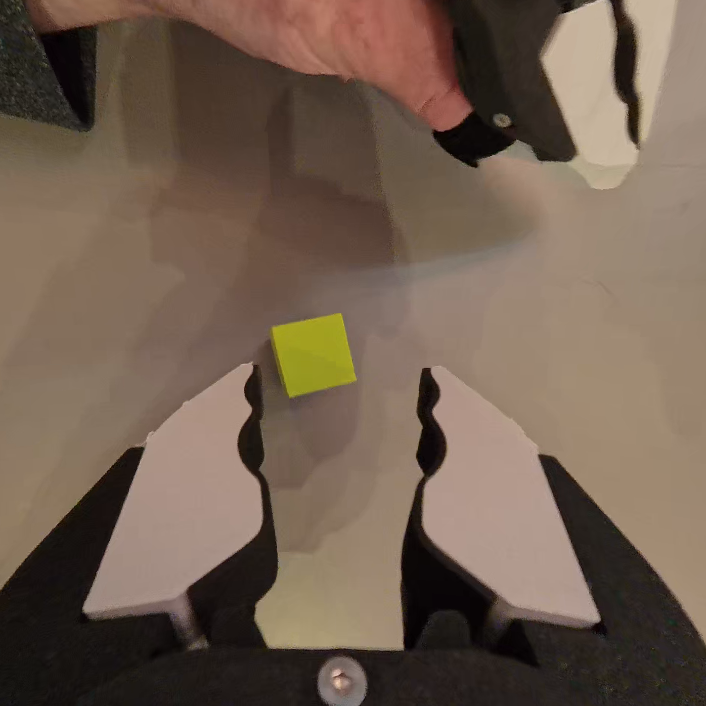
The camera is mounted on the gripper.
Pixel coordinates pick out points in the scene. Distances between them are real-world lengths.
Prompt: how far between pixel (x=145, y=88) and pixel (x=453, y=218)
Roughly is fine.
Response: around 6 in

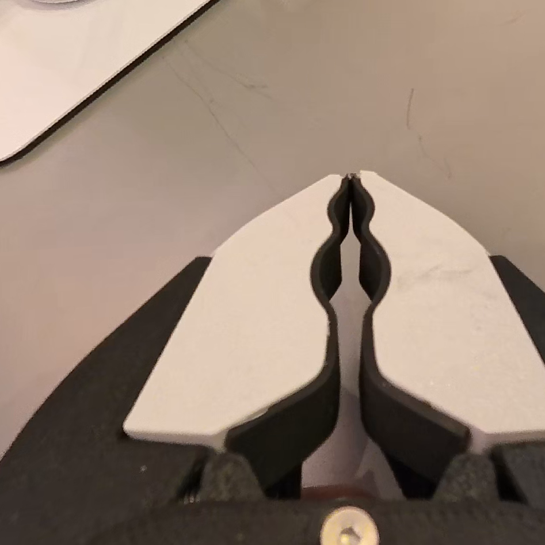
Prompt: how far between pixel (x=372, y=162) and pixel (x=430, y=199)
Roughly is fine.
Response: around 1 in

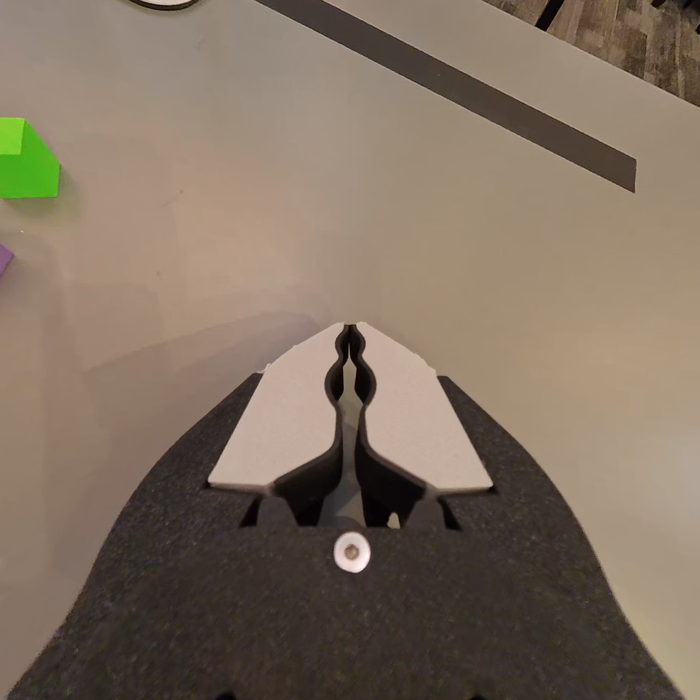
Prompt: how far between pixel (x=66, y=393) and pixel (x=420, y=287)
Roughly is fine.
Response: around 8 in

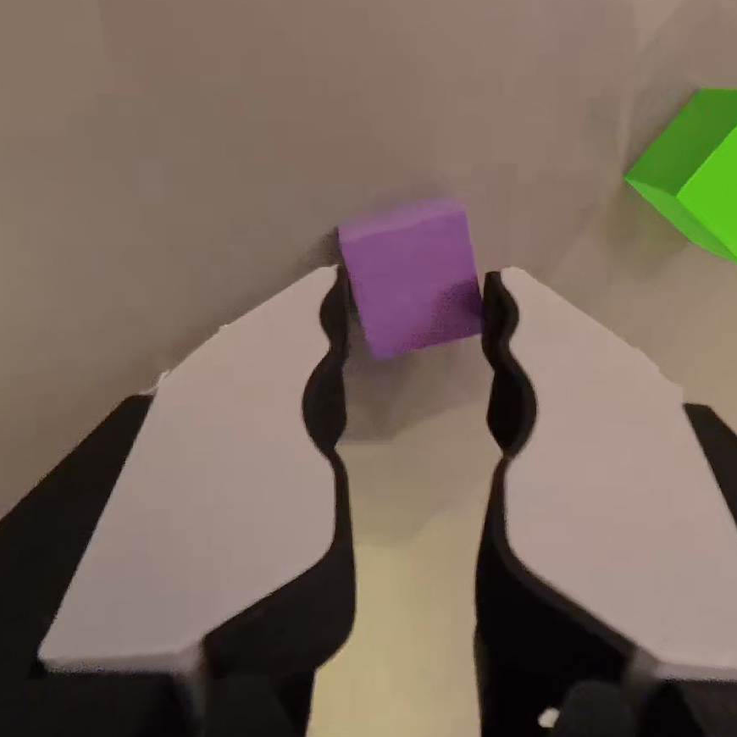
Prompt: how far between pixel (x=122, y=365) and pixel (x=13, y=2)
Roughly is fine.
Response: around 3 in

